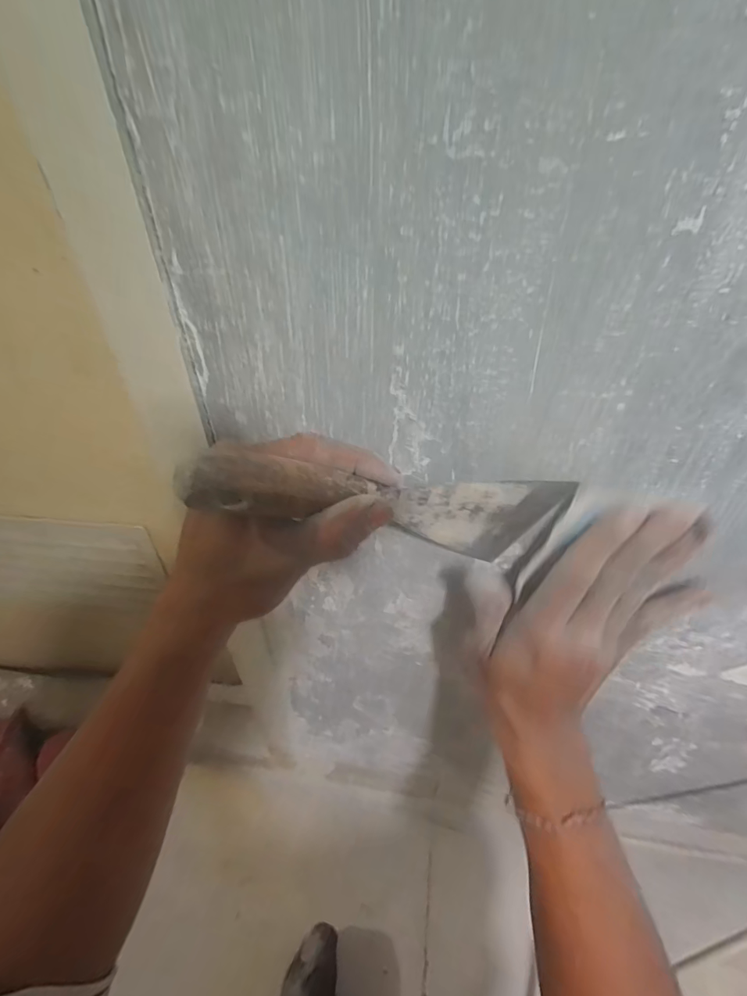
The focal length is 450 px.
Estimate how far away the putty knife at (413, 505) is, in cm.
20.0
